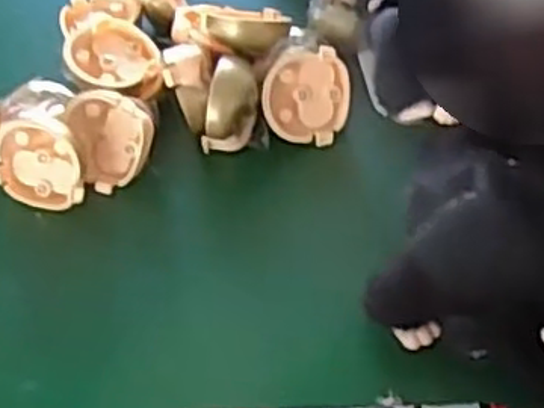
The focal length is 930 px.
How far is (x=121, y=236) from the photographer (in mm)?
486

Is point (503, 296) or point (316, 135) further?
point (316, 135)

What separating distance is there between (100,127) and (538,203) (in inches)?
8.97

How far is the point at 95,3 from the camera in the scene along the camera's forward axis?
0.562 m

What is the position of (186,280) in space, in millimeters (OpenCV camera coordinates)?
(-43, 38, 474)

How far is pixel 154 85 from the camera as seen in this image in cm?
50.4

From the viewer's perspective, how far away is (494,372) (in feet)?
1.313

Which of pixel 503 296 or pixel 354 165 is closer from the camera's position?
pixel 503 296

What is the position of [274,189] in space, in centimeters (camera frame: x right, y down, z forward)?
(0.1, -0.8, 49.8)

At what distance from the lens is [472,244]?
1.264ft

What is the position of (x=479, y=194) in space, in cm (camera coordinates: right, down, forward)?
(8.8, -0.4, 38.7)

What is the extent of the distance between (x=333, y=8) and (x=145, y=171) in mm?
143

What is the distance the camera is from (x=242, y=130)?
48.8 cm

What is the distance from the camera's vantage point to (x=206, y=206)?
0.497 meters

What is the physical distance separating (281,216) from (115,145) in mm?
94

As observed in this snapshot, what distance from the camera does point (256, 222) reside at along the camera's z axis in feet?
1.614

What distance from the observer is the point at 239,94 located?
482 millimetres

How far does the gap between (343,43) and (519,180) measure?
0.163 meters

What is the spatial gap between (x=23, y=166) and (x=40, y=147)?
14 mm

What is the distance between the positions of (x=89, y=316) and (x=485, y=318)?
192 millimetres

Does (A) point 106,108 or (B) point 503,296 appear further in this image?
(A) point 106,108
